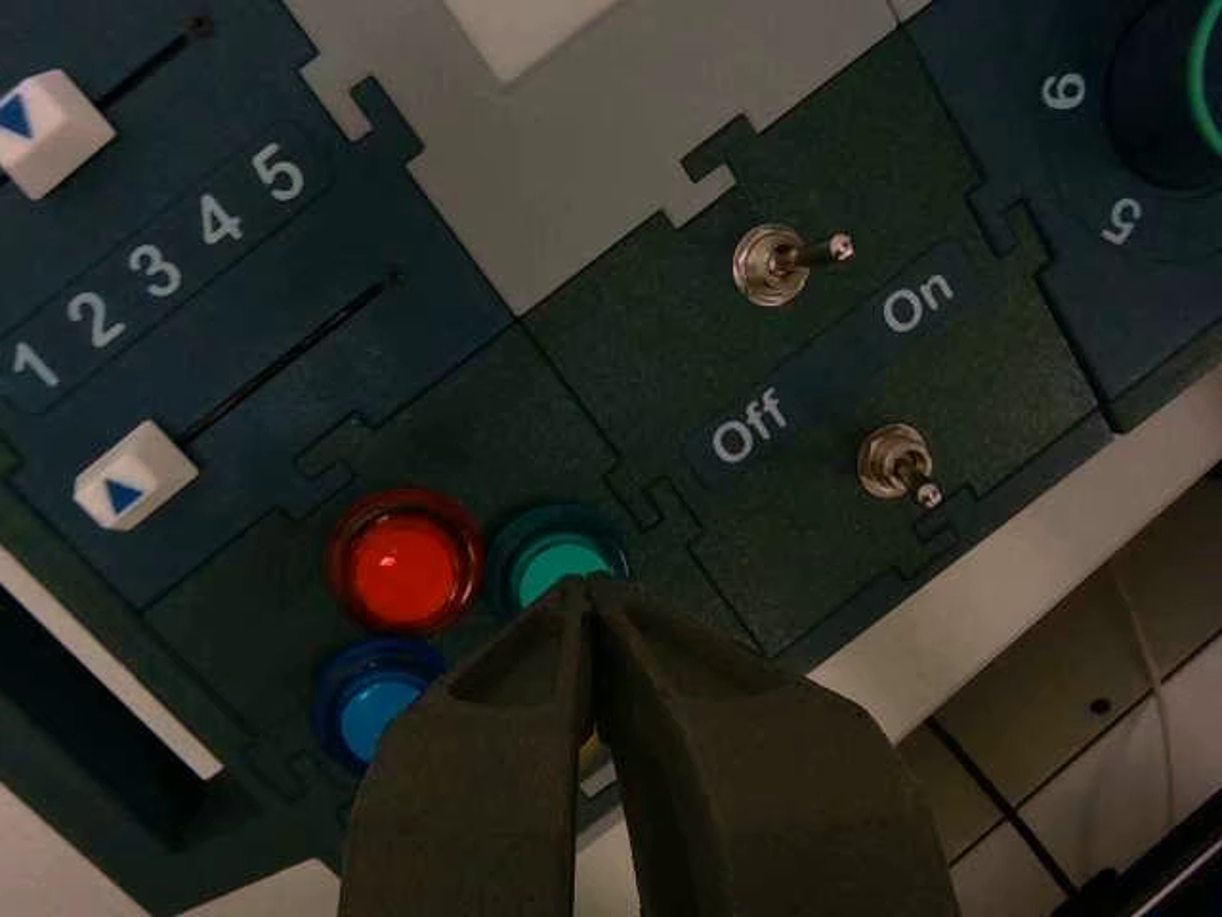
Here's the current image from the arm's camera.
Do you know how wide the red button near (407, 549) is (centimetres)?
Approximately 3.1 centimetres.
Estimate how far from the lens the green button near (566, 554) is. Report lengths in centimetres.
Approximately 17.3 centimetres.
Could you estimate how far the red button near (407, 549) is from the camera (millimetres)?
The depth is 166 millimetres.
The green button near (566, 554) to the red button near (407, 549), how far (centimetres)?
My estimate is 3.3 centimetres.
